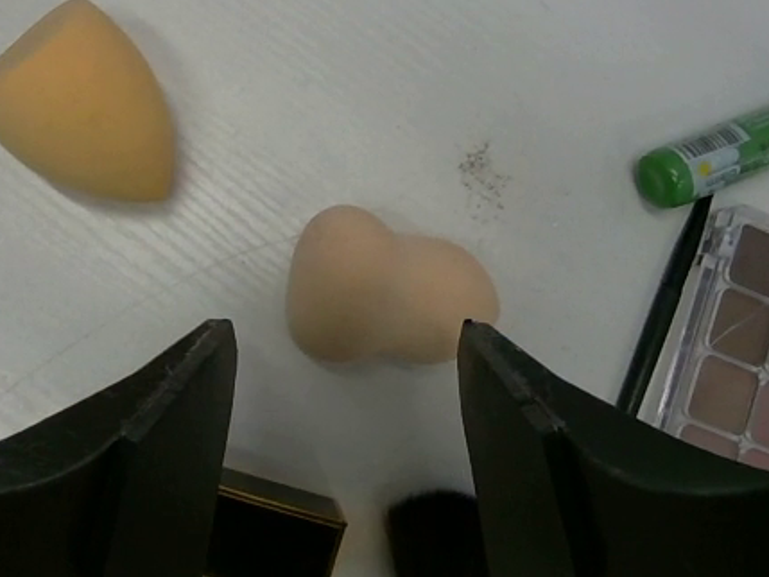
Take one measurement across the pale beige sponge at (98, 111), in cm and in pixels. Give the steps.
Actual size ~ 3.7 cm
Edges: (35, 169), (150, 66)
Apparent size = sqrt((150 - 35)**2 + (169 - 66)**2) = 154 px
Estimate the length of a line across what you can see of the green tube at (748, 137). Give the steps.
Actual size ~ 1.7 cm
Edges: (740, 116), (761, 170)
Apparent size = sqrt((761 - 740)**2 + (170 - 116)**2) = 58 px
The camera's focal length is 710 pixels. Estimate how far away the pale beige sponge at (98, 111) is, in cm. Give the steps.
Depth = focal length * actual size / apparent size = 710 * 3.7 / 154 = 17.1 cm
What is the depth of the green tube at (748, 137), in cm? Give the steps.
Depth = focal length * actual size / apparent size = 710 * 1.7 / 58 = 20.8 cm
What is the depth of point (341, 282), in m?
0.166
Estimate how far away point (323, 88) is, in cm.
20.2
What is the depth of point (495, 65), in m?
0.210
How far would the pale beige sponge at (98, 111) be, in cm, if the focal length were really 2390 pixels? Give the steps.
Depth = focal length * actual size / apparent size = 2390 * 3.7 / 154 = 57.4 cm
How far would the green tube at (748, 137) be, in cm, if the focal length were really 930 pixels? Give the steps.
Depth = focal length * actual size / apparent size = 930 * 1.7 / 58 = 27.3 cm
